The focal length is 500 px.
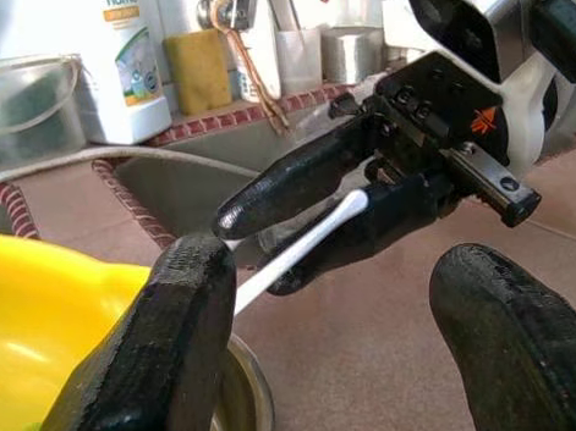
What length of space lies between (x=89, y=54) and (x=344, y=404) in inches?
16.81

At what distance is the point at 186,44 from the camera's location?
577mm

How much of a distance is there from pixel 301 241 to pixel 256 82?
47.5 centimetres

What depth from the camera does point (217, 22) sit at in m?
0.579

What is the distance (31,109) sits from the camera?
0.441 meters

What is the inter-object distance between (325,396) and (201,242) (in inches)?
4.48

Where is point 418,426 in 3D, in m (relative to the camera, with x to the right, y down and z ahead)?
(0.046, 0.074, 0.169)

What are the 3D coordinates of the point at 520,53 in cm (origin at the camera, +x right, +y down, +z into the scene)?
(7.5, -5.2, 15.7)

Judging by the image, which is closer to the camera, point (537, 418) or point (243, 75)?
point (537, 418)

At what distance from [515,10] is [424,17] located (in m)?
0.038

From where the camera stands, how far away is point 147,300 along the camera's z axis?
74 mm

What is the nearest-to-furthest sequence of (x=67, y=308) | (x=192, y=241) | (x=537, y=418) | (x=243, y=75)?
(x=537, y=418)
(x=192, y=241)
(x=67, y=308)
(x=243, y=75)

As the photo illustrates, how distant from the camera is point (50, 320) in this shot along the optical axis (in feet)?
0.589

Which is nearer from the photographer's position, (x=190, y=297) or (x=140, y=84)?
(x=190, y=297)

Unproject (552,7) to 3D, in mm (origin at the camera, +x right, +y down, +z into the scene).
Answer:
(75, -59, 138)

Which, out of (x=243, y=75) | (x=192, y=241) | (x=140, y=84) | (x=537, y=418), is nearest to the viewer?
(x=537, y=418)

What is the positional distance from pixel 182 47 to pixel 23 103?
0.202 m

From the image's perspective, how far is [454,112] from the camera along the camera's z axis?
190mm

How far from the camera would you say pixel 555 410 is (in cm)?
6.0

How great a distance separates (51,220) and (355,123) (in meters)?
0.260

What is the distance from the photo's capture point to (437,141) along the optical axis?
0.612 ft

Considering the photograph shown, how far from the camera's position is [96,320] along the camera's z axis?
7.04 inches

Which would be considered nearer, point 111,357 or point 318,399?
point 111,357
